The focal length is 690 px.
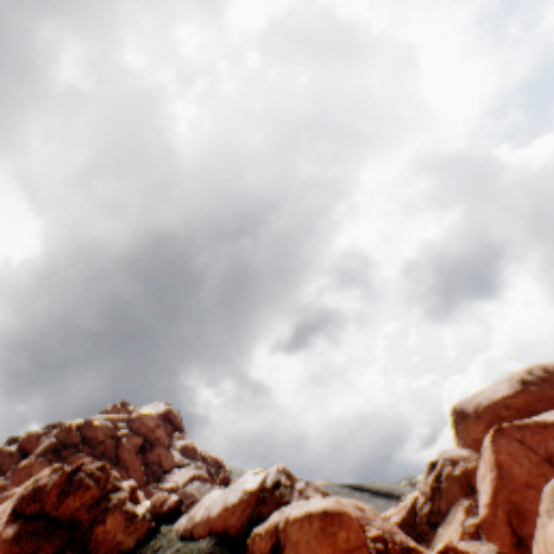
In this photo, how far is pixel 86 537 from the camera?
5198 centimetres

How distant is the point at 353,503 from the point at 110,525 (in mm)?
17175

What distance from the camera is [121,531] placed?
50.4 metres

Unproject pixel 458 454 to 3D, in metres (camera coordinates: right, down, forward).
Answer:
(18.53, 17.91, 80.11)

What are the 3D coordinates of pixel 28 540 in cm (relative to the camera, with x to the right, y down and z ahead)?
(-1832, 1847, 5143)

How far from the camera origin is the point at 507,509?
62.3 meters

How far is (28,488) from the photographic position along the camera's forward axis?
55.5 m

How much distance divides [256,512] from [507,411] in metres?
44.0

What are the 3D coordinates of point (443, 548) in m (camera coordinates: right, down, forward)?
(10.79, 17.88, 52.26)

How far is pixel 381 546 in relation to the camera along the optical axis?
126 feet

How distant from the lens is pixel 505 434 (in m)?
67.5

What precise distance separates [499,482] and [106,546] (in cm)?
3310

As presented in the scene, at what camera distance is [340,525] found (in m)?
38.0

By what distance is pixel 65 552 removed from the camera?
50930 mm

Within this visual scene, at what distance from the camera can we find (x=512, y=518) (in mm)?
61794
